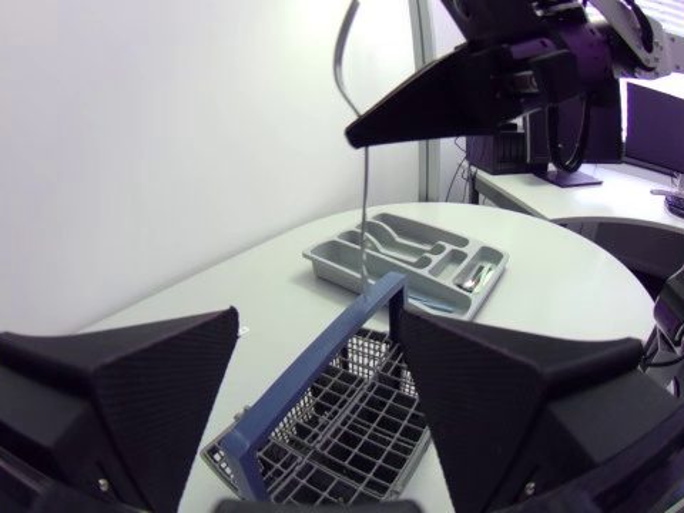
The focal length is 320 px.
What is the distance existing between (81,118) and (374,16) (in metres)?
1.014

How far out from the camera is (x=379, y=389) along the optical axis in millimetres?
281

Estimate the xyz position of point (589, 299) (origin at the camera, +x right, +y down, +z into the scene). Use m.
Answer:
(0.503, 0.098, 0.511)

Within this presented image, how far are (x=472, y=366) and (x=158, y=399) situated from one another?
7.0cm

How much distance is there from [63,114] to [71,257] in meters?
0.292

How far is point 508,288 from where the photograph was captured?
1.931 feet

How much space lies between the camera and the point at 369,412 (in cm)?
26.3

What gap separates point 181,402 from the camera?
0.065 metres

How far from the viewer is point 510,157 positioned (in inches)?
50.23

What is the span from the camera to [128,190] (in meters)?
0.560

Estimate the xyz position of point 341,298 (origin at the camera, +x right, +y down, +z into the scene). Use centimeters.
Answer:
(-0.1, 8.1, 61.7)

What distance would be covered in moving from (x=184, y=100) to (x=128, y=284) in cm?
43.4

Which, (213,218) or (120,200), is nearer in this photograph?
(120,200)

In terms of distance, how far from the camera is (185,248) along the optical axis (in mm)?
704

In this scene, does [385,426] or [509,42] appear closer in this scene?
[509,42]

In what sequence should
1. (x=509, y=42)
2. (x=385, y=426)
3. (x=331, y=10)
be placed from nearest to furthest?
(x=509, y=42) < (x=385, y=426) < (x=331, y=10)

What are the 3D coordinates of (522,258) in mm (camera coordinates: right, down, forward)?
(427, 12, 681)

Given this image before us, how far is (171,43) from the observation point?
0.518m

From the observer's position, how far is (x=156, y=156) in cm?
58.6

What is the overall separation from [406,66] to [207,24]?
2.836 ft

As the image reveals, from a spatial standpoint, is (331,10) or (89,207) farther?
(331,10)

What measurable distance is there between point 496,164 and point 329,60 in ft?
2.799

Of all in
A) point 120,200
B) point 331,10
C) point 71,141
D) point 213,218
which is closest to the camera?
point 71,141
